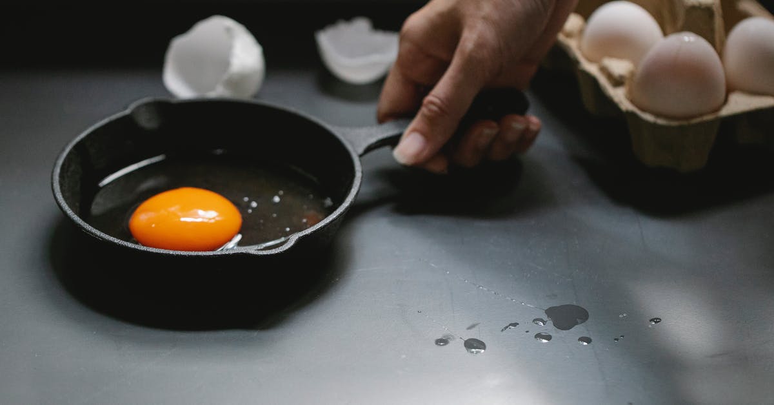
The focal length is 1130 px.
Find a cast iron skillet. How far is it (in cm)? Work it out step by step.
Position in the image: (237, 139)
Endpoints: (51, 178), (524, 108)
Apparent span = sqrt((524 - 51)^2 + (178 - 108)^2) = 478 px
Real span ≈ 20.0 cm
Distance from the camera = focal length * real span / apparent span = 1130 * 20.0 / 478 = 47.3 cm
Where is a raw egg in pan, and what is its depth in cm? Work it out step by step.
Position in the image: (186, 220)
Endpoints: (129, 222), (241, 218)
Apparent span = sqrt((241 - 129)^2 + (222 - 218)^2) = 112 px
Real span ≈ 4.3 cm
Distance from the camera = focal length * real span / apparent span = 1130 * 4.3 / 112 = 43.4 cm
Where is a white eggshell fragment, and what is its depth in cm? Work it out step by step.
Position in the image: (214, 61)
Endpoints: (164, 65), (262, 57)
Apparent span = sqrt((262 - 164)^2 + (65 - 57)^2) = 98 px
Real span ≈ 4.6 cm
Distance from the camera = focal length * real span / apparent span = 1130 * 4.6 / 98 = 53.0 cm
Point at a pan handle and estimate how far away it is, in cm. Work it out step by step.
Position in the image: (476, 112)
Endpoints: (347, 141), (526, 97)
Apparent span = sqrt((526 - 347)^2 + (141 - 97)^2) = 184 px
Real span ≈ 8.0 cm
Distance from the camera = focal length * real span / apparent span = 1130 * 8.0 / 184 = 49.1 cm
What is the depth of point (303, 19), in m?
0.605
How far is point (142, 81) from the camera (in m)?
0.553
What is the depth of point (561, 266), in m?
0.443
